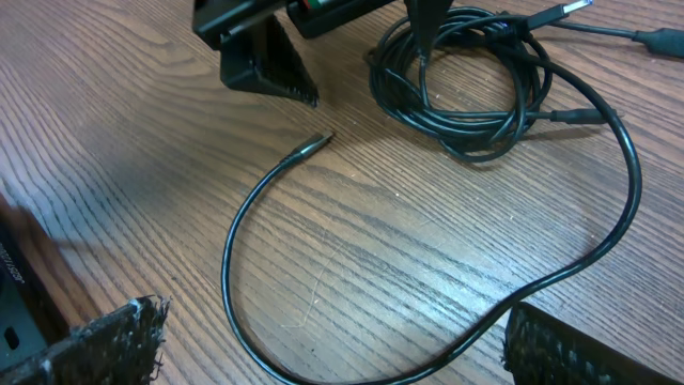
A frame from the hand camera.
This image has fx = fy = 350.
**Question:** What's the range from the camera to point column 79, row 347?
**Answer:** Looks like 2.6in.

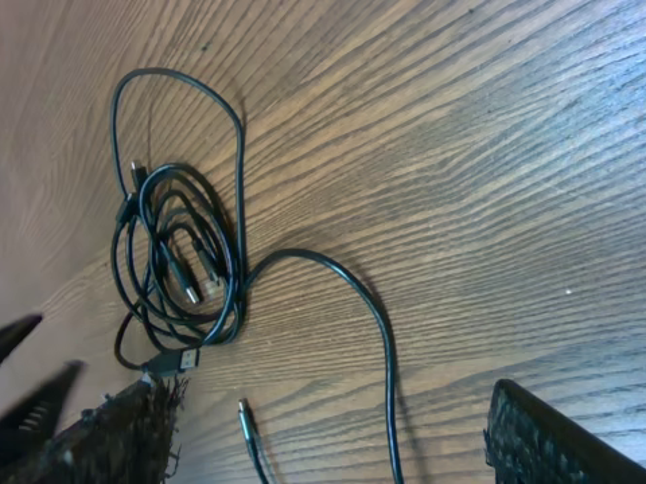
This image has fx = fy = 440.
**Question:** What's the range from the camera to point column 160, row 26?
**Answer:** Looks like 12.2in.

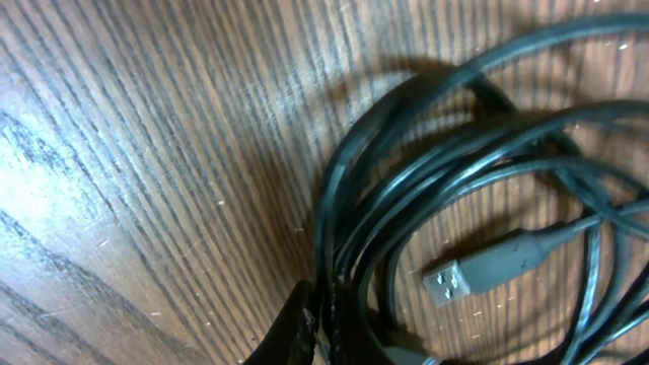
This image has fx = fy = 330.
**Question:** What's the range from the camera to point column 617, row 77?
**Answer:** Looks like 4.2in.

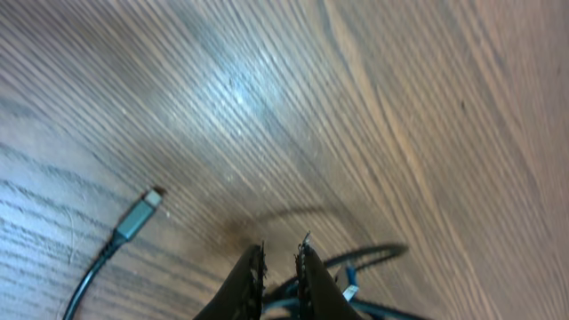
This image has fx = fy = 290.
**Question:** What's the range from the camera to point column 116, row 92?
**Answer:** Looks like 5.7in.

